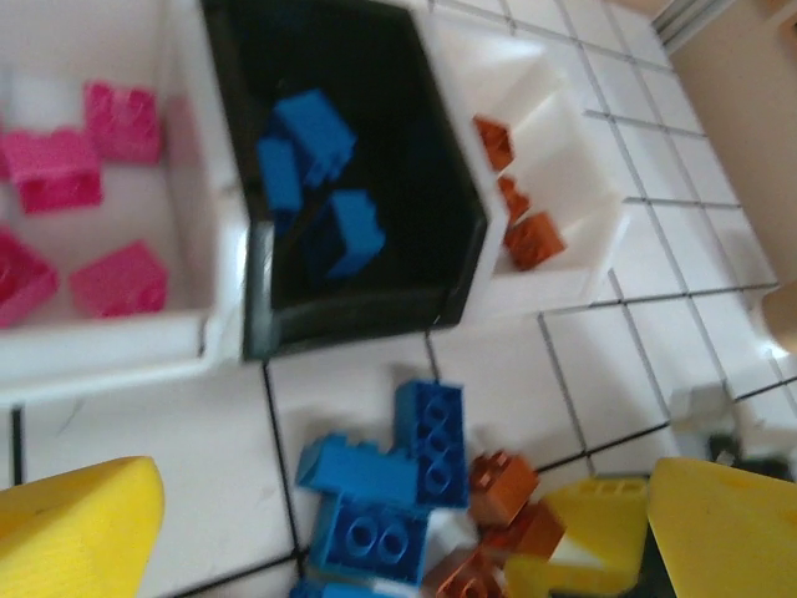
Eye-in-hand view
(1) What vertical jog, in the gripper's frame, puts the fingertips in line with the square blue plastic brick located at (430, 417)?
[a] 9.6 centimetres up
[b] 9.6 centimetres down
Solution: b
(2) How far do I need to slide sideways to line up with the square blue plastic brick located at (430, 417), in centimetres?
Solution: 1.6 centimetres right.
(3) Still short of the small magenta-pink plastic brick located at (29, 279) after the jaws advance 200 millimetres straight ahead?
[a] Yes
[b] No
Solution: b
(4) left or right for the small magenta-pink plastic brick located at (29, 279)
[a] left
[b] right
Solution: a
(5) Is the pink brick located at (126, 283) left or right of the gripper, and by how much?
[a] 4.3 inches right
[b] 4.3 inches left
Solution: b
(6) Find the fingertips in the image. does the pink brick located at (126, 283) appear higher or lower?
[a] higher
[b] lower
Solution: a
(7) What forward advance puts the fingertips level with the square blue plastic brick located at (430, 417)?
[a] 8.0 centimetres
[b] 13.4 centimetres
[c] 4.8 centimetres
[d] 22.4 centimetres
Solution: b
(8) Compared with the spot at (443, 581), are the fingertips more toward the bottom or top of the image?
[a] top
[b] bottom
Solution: a
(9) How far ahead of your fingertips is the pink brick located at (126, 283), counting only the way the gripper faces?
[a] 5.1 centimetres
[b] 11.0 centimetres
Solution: b
